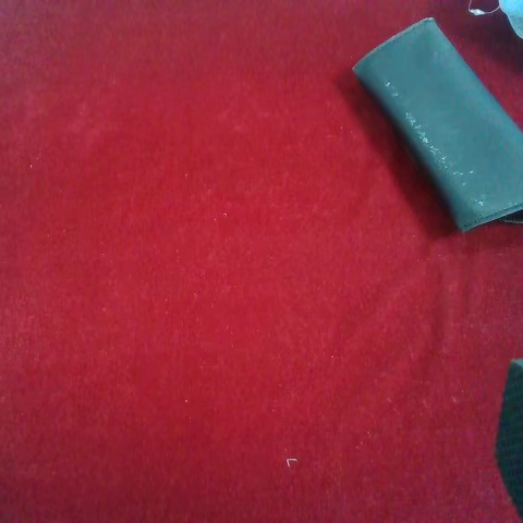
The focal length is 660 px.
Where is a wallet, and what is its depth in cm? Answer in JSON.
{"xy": [453, 121], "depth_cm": 44.5}
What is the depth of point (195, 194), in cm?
45.6
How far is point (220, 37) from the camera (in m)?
0.545
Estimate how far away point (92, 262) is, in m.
0.426
